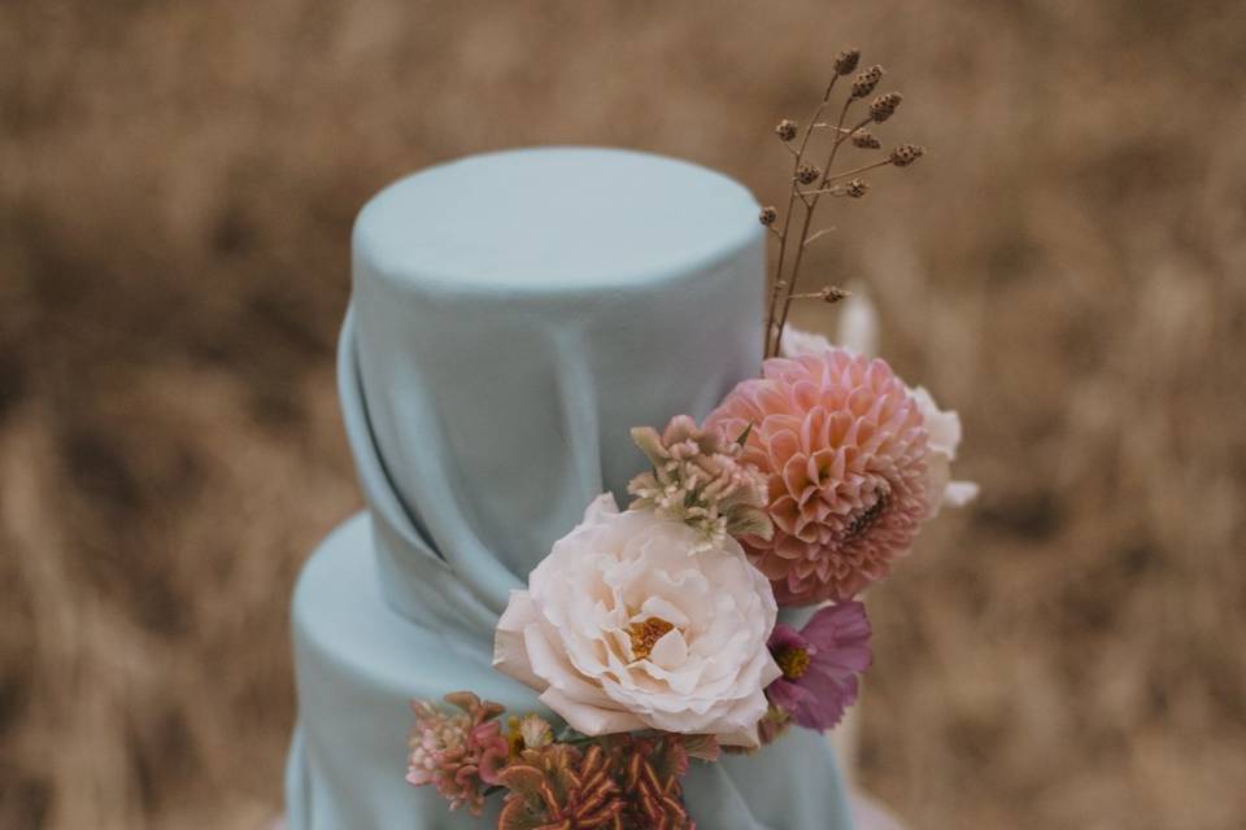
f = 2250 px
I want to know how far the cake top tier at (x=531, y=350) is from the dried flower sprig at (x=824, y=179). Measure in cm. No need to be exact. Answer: 12cm
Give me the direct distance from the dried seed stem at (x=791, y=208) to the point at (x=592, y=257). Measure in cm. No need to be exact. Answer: 8cm
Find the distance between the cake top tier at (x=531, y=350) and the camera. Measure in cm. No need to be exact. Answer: 81cm
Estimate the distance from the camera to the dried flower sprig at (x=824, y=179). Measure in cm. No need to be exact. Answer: 81cm
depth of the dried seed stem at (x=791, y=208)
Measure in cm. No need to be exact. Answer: 78cm
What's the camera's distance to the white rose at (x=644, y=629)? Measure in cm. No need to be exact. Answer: 78cm
